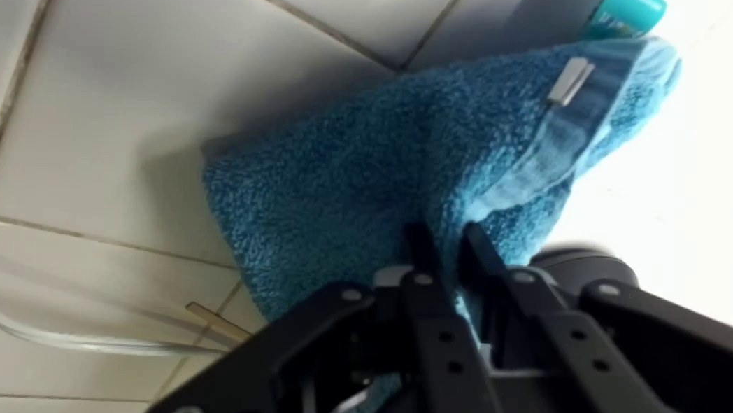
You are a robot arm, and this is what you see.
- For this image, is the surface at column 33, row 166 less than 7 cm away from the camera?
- nope
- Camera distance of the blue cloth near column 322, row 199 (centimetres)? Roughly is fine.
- 18 cm
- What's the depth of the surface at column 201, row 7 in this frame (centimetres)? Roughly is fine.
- 15 cm
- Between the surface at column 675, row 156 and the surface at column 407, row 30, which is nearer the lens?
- the surface at column 407, row 30
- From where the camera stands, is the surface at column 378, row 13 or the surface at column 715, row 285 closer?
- the surface at column 378, row 13
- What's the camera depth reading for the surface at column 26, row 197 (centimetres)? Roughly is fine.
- 17 cm
